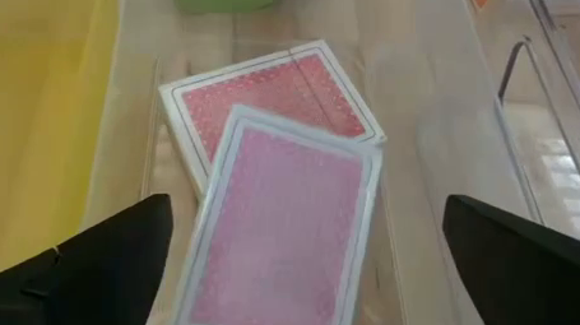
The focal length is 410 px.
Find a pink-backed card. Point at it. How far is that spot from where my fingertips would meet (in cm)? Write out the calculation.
Where the fingertips would meet: at (313, 216), depth: about 11.0 cm
Pink-backed card: at (268, 284), depth: about 15.0 cm
Ahead = object depth - fingertip depth = 15.0 - 11.0 = 4.0 cm
Right of the fingertips: about -1.3 cm
Down from the fingertips: about 3.2 cm
Total distance = sqrt(ahead^2 + right^2 + down^2) = sqrt(4.0^2 + (-1.3)^2 + 3.2^2) = 5.3 cm
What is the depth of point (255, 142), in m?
0.162
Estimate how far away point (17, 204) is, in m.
0.181
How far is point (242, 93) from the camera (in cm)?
19.7
